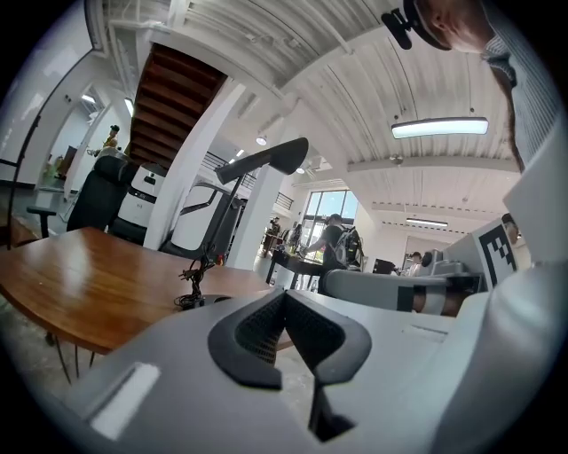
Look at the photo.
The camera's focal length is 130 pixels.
- I wonder if the lamp @ 264,160 is further away from the camera than point 336,110. Write 1 for yes and 0 for no.
= 0
- I wonder if point 379,140 is further away from the camera than point 264,209. Write 1 for yes and 0 for no.
= 1
- I wonder if point 347,255 is further away from the camera than point 173,130. Write 1 for yes and 0 for no.
= 0
